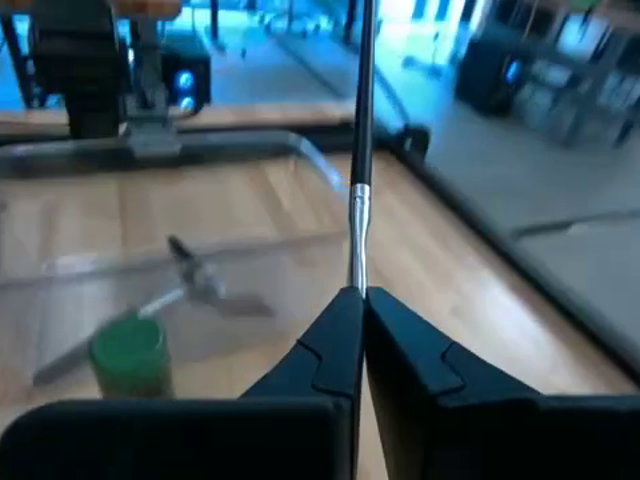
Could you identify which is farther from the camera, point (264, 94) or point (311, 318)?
point (264, 94)

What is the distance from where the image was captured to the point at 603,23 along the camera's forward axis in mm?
2776

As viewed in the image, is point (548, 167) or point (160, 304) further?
point (548, 167)

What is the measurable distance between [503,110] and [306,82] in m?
1.56

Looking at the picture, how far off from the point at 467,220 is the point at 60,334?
40.2 centimetres

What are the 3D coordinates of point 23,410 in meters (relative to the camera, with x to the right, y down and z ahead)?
(-0.181, 0.104, 0.267)

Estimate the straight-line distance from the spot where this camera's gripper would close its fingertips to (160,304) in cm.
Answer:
18.3

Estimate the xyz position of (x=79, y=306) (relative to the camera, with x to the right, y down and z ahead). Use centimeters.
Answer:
(-12.8, 3.5, 23.3)

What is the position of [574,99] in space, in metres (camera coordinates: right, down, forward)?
(1.821, -1.009, 3.039)

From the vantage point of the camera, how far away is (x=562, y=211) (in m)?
2.27

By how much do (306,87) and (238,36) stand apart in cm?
140.1

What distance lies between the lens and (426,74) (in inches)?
160.88

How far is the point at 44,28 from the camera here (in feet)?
1.27

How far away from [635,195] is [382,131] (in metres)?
2.62

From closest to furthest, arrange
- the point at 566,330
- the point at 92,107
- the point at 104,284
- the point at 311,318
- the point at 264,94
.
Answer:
the point at 104,284 → the point at 311,318 → the point at 566,330 → the point at 92,107 → the point at 264,94

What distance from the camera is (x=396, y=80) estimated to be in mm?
3784

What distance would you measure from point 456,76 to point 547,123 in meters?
1.00

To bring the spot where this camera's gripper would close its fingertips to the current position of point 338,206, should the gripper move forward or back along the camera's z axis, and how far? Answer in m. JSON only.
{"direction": "forward", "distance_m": 0.216}

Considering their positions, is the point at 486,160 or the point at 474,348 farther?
the point at 486,160

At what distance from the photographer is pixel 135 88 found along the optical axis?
0.54 m

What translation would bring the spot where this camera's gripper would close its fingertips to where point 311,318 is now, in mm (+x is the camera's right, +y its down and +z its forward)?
(-19, 41, 222)

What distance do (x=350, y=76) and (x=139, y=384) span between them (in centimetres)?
376.7

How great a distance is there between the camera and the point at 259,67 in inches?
141.07

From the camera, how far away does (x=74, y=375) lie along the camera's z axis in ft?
0.93

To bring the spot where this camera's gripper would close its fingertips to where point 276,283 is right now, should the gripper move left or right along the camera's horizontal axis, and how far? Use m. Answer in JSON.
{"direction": "left", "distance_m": 0.041}

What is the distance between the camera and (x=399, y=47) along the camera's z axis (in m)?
4.55

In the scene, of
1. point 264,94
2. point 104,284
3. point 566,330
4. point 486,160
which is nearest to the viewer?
point 104,284
